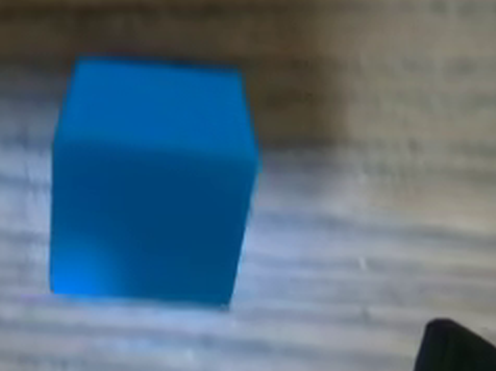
Need depth of the single blue cube from the camera. A rough figure will do.
=> roughly 9 centimetres
In this image, is the single blue cube narrower than 6 centimetres? Answer yes or no.
=> yes
